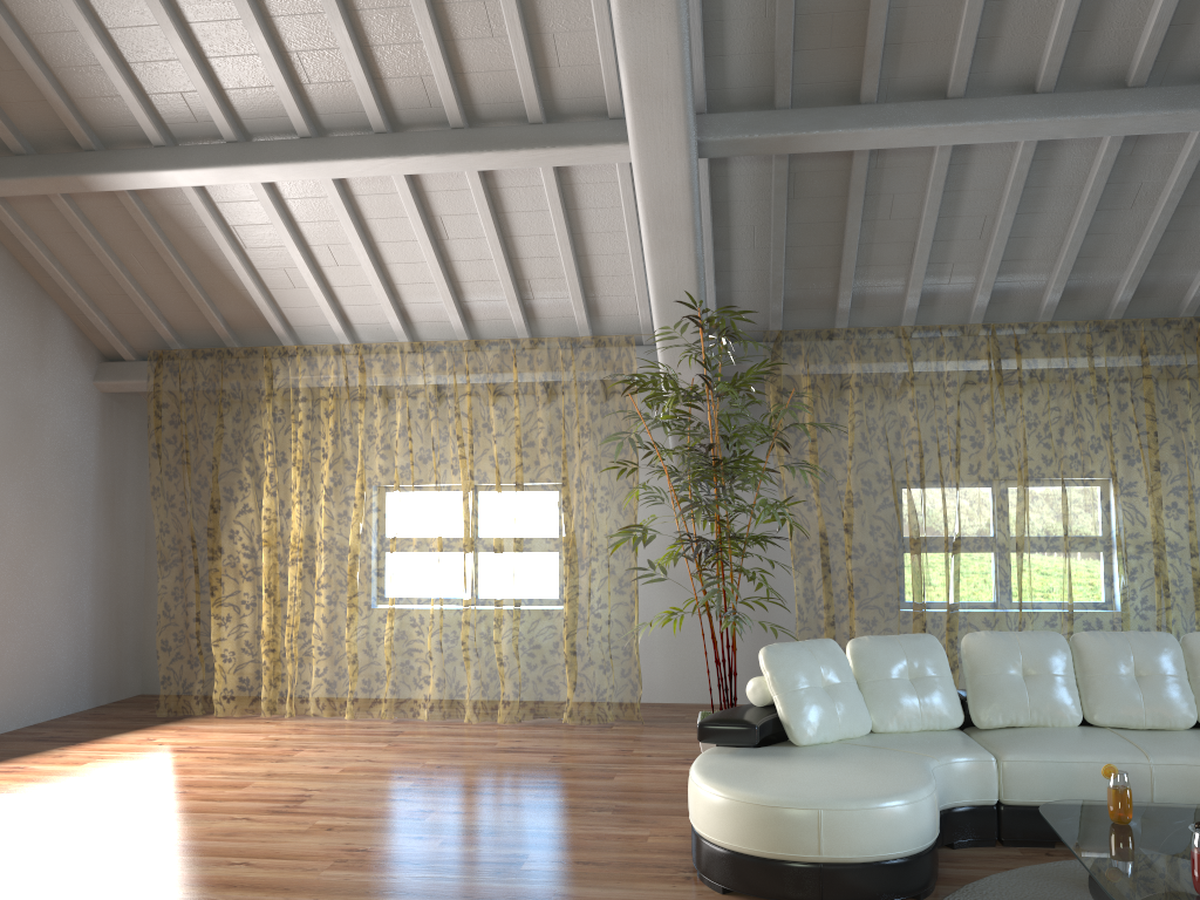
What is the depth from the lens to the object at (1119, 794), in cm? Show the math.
Edges: (1113, 763), (1123, 824)
True size across the line of sight ≈ 20.4 cm
Size in pixels = sqrt((1123 - 1113)^2 + (824 - 763)^2) = 62 px
Focal length ≈ 1040 px
Distance = focal length * true size / size in pixels = 1040 * 20.4 / 62 = 342.2 cm
